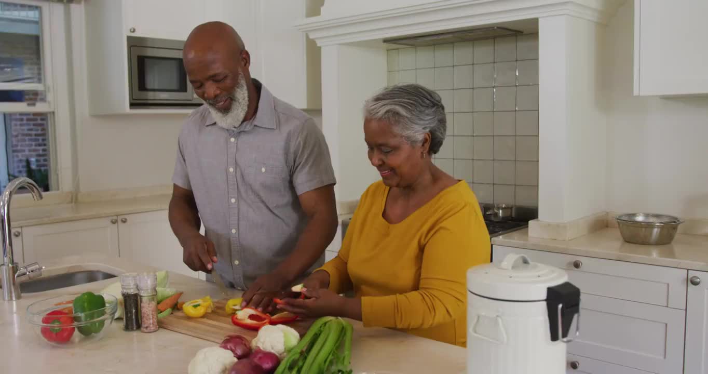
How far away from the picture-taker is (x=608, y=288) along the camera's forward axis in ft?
8.84

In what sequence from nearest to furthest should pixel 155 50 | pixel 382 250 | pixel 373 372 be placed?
1. pixel 373 372
2. pixel 382 250
3. pixel 155 50

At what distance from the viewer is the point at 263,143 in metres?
2.19

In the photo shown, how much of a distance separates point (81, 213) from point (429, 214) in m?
2.65

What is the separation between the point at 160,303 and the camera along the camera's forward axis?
1903 millimetres

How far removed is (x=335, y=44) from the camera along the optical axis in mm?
3721

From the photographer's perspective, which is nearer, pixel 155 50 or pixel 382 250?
pixel 382 250

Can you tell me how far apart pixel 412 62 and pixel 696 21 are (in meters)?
1.63

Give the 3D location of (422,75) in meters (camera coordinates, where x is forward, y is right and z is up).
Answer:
(3.93, 0.40, 0.65)

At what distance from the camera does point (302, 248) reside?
82.4 inches

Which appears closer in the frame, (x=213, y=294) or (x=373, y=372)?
(x=373, y=372)

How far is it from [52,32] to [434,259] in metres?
3.40

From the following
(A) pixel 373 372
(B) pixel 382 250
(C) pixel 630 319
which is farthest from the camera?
(C) pixel 630 319

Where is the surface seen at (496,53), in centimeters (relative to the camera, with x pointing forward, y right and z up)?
(358, 75, 70)

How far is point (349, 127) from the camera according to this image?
3.83 metres

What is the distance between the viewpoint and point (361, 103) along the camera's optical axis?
390 centimetres

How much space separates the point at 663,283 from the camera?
8.37ft

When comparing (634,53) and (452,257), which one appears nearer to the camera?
(452,257)

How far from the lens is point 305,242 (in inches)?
82.7

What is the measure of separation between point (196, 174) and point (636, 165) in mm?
2083

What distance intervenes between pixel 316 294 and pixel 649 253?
158cm

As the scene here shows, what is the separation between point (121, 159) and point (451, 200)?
10.8 ft

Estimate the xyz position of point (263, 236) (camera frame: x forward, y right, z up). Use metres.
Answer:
(2.24, -0.30, -0.16)
